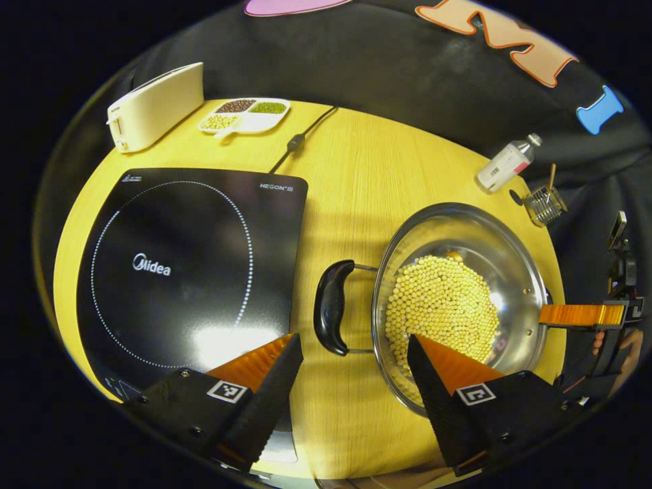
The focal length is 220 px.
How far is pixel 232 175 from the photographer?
0.221 m

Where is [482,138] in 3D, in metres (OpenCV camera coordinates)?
(0.359, -0.298, 0.360)

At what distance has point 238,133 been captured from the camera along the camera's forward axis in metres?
0.319

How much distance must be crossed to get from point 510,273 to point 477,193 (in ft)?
0.697

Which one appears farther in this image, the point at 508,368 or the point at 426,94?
the point at 426,94

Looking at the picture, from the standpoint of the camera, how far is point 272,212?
208mm

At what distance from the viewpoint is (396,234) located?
0.186 m

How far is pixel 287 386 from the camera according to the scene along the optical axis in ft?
0.328

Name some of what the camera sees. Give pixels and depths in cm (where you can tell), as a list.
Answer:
- bottle (506, 163): 27.2 cm
- wire holder (543, 204)
- white toaster (153, 105)
- black induction cooktop (187, 265): 16.9 cm
- divided dish (244, 115): 32.9 cm
- steel pot (465, 231): 24.2 cm

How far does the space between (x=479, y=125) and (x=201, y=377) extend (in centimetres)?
61.0

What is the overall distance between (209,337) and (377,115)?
20.88 inches

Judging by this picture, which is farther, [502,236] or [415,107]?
[415,107]

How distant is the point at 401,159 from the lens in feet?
1.114

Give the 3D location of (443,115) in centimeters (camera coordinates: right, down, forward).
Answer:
(24.2, -33.0, 34.6)

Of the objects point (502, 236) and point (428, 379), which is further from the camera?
point (502, 236)

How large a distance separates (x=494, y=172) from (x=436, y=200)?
16.7 centimetres

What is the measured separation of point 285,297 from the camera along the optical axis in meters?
0.174

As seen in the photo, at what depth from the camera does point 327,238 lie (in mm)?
251
